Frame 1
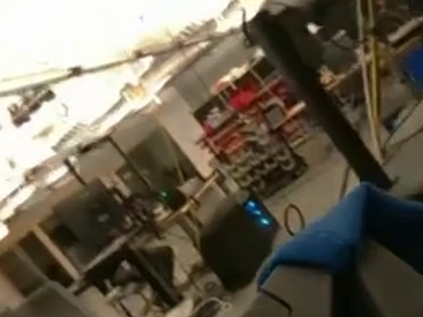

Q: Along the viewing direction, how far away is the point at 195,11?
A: Approximately 15.8 feet.
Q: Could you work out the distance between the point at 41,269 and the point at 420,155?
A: ~14.9 feet
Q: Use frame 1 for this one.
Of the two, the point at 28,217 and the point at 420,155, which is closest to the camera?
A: The point at 420,155, I think.
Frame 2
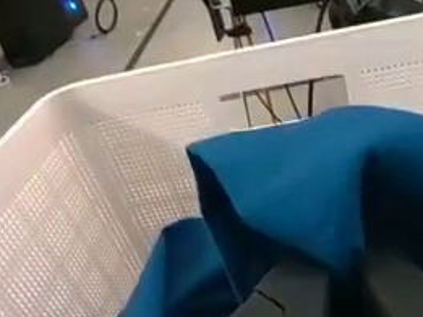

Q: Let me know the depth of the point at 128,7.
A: 15.1 feet.
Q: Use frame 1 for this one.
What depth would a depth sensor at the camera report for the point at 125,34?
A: Roughly 16.0 feet from the viewpoint.
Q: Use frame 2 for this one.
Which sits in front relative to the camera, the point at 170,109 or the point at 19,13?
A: Should be the point at 170,109.
